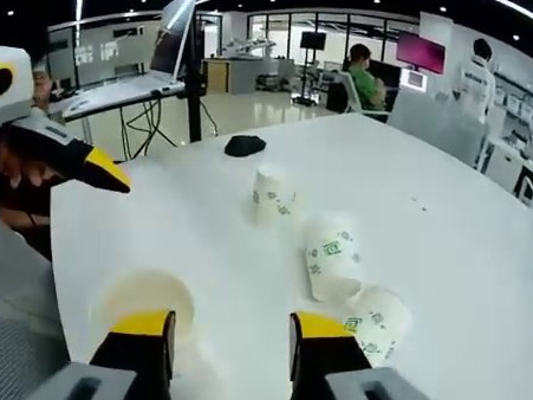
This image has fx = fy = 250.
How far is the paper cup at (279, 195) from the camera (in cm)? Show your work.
Actual size ≈ 5.9 cm
Edges: (253, 195), (297, 195)
Size in the image = 297 − 253 = 44 px
Depth = focal length × actual size / size in the image = 250 × 5.9 / 44 = 33.5 cm
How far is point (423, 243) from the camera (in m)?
0.32
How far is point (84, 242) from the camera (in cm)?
31.6
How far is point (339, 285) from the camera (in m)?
0.23
